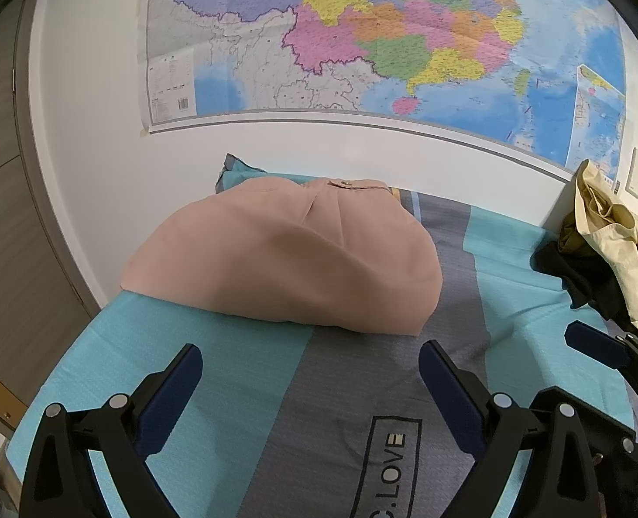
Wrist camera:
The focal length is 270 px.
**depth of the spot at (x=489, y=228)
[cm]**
Approx. 35.6 cm

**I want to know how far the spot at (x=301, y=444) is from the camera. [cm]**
Approx. 14.6 cm

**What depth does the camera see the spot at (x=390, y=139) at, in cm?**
Approx. 35.6 cm

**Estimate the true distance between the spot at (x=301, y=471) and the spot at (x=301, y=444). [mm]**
Approx. 20 mm

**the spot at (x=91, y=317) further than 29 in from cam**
Yes

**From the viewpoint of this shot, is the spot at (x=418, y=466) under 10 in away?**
Yes

